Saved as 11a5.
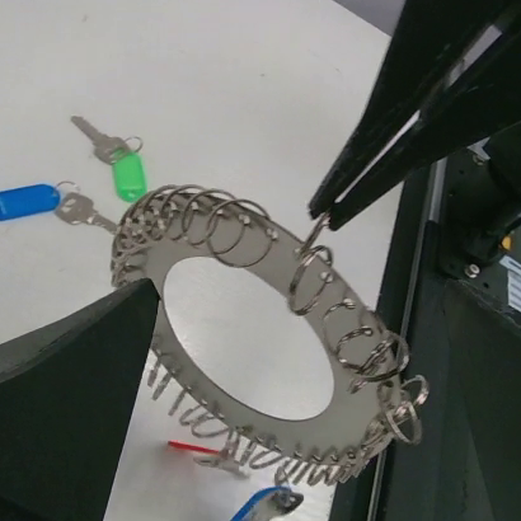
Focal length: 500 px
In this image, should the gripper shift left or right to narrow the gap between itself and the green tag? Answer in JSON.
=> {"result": "left"}
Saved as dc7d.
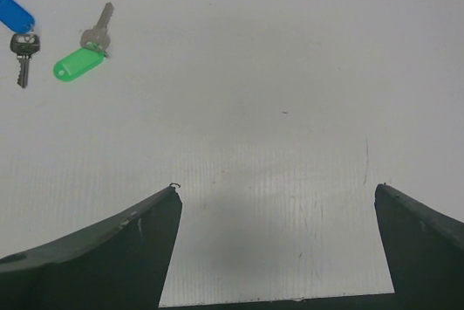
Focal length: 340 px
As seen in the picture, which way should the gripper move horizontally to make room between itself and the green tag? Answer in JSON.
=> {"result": "right"}
